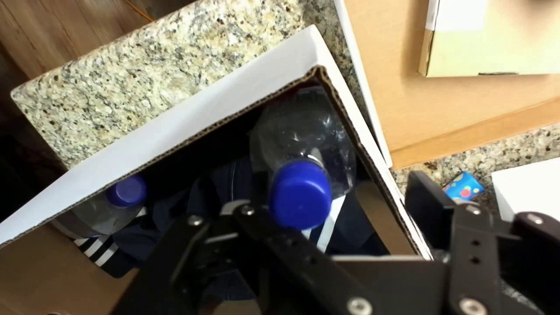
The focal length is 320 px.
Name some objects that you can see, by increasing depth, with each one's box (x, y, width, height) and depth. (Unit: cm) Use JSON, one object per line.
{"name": "white box", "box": [0, 25, 431, 234], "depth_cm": 18.8}
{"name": "navy striped clothing", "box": [74, 157, 314, 142], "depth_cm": 29.7}
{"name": "clear plastic bottle", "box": [51, 175, 96, 63], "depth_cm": 30.0}
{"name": "flat brown cardboard box", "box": [419, 0, 141, 77], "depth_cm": 35.2}
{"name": "open cardboard box", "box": [0, 26, 431, 289], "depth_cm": 36.8}
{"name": "white box", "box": [492, 158, 68, 63], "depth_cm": 37.3}
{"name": "flat brown cardboard box", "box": [335, 0, 225, 168], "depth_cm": 42.2}
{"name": "blue candy wrapper", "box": [443, 172, 41, 29], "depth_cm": 43.9}

